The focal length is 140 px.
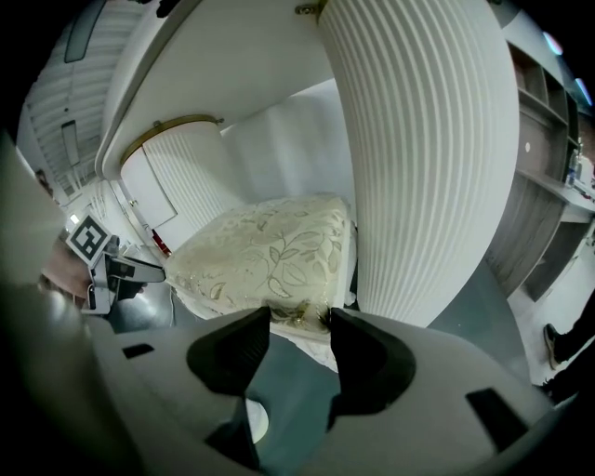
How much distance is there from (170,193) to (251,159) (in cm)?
42.6

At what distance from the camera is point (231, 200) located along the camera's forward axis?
0.461m

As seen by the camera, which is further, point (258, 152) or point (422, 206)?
point (258, 152)

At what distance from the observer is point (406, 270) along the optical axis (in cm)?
18.6

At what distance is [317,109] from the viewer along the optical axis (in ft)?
1.493

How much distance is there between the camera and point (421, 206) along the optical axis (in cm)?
13.1

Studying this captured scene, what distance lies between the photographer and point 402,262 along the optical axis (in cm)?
18.6

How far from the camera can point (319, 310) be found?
0.094 metres

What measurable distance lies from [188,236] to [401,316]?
629 millimetres

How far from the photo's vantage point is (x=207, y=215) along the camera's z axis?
0.392 meters

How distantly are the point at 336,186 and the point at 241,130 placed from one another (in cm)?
53.2

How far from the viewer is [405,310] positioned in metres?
0.228

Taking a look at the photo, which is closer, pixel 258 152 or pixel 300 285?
pixel 300 285

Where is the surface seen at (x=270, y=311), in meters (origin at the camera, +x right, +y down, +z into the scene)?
(-0.022, 0.057, 0.098)

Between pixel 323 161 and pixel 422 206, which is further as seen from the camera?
pixel 323 161

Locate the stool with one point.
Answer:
[269,251]

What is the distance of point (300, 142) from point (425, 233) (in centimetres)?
60.6

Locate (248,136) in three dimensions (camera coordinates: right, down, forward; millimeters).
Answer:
(-233, -470, 552)
